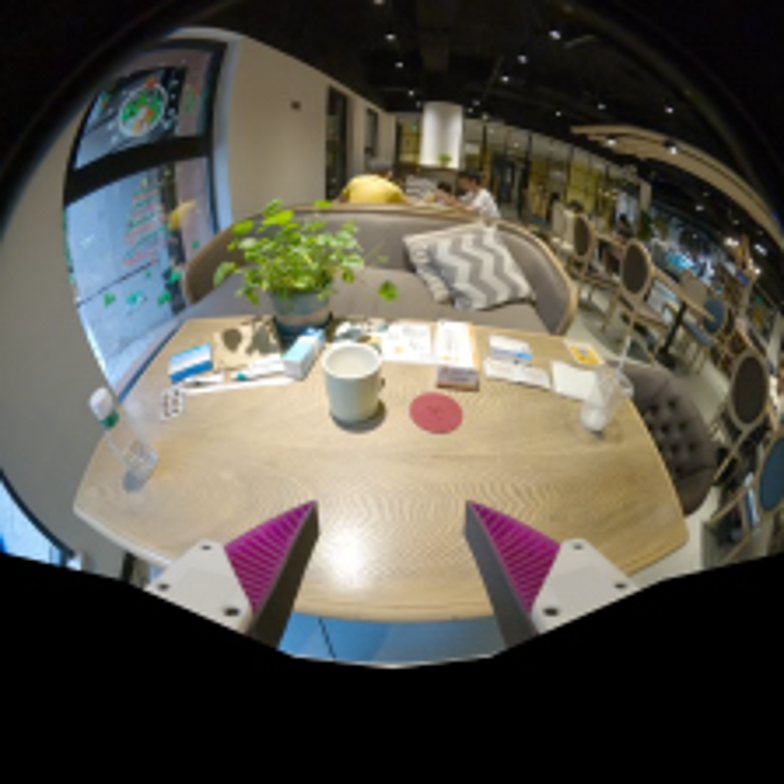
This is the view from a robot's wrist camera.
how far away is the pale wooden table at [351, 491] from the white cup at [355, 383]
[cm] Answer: Just about 14.7 cm.
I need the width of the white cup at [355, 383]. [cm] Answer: Approximately 8.6 cm.
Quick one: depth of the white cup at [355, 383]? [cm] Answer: Close to 41.6 cm.
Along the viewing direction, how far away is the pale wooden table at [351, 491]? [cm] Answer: Depth: 39.1 cm.
